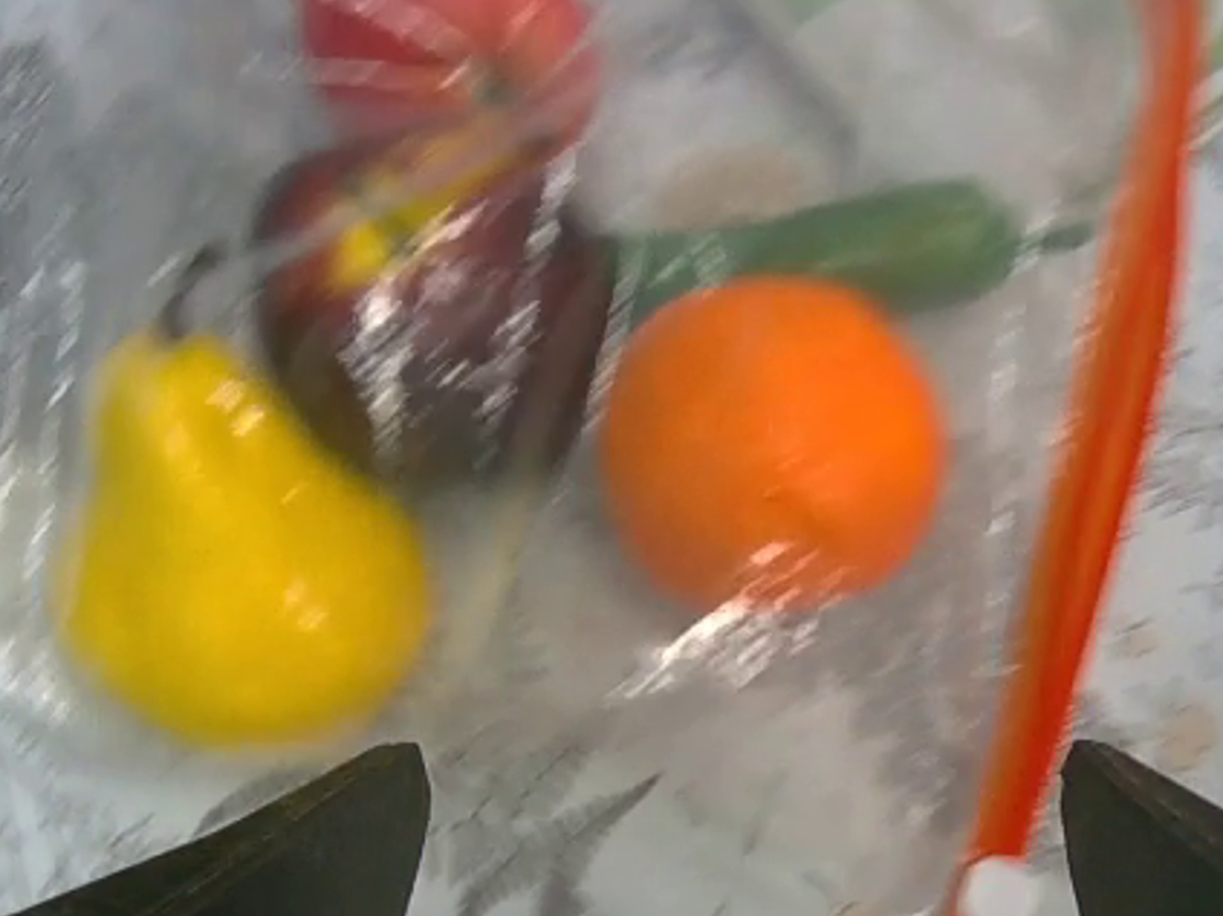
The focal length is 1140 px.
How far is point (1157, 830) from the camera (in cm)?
11.3
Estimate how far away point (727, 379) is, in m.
0.23
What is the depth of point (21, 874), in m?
0.26
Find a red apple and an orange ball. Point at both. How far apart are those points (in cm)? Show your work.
Red apple: pixel (432, 18), depth ≈ 24.0 cm
Orange ball: pixel (770, 437), depth ≈ 22.2 cm
Gap across the image ≈ 11.7 cm
Depth gap = 24.0 − 22.2 = 1.8 cm
Straight-line distance = √(gap across the image² + depth gap²) = √(11.7² + 1.8²) = 11.8 cm
